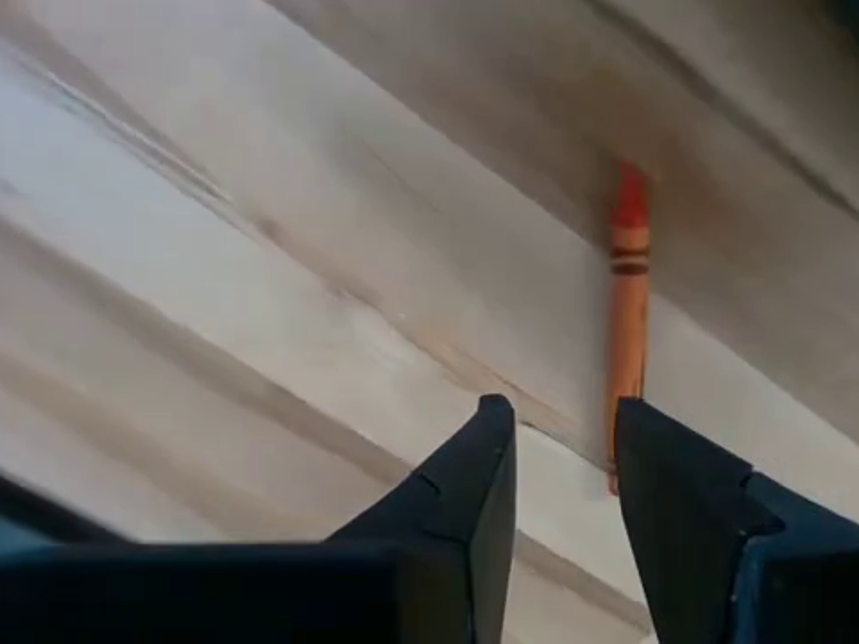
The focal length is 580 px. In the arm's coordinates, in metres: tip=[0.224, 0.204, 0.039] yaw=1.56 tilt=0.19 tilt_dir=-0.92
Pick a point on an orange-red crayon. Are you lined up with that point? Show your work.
Orange-red crayon: at (632, 215)
Where the gripper would land: (585, 312)
Gap right in the picture ≈ 0.010 m
Gap up in the picture ≈ 0.026 m
Picture right, in the arm's axes = (cos(yaw), sin(yaw)) = (cos(1.56), sin(1.56)) = (0.011, 1.000)
Picture up, in the arm's axes = (-sin(yaw), cos(yaw)) = (-1.000, 0.011)
Move = gap right · picture right + gap up · picture up = 0.010 · (0.011, 1.000) + 0.026 · (-1.000, 0.011) = (-0.026, 0.010) m
Target = tip + move = (0.224, 0.204) + (-0.026, 0.010) = (0.198, 0.214) m
Length of the move = √((-0.026)² + 0.010²) = 0.028 m
Lined up (within 0.02 m)? 0.028 ≥ 0.02, so no
